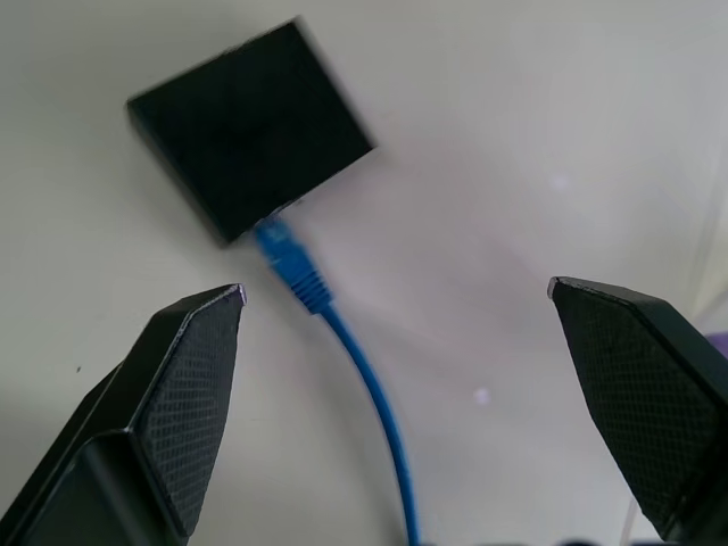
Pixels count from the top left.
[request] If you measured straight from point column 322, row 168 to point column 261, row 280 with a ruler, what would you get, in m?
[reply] 0.04
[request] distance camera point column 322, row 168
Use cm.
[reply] 15
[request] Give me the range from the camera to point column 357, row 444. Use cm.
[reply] 16
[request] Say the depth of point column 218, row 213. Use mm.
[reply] 134
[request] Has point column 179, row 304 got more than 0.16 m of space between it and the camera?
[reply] Nope
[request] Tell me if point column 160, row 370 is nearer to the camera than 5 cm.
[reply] Nope
